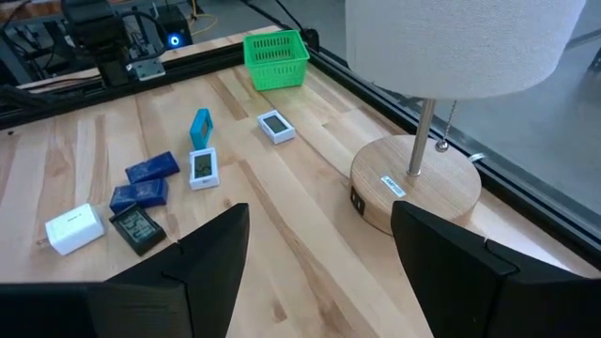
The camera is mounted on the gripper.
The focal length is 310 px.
Increasing the gripper's distance from the white charger block @ (73, 229) requires a lateral move to the right.
Considering only the image's vertical axis, the way the white charger block @ (73, 229) lies from the small white display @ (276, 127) is down.
Measured against the small white display, the white charger block @ (73, 229) falls to the left in the image.
